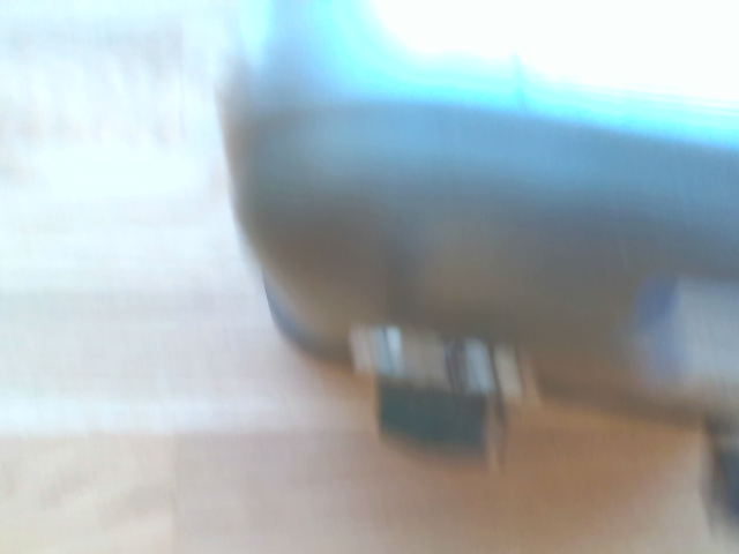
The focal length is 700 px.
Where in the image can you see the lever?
(438, 394)

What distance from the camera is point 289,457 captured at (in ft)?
0.572
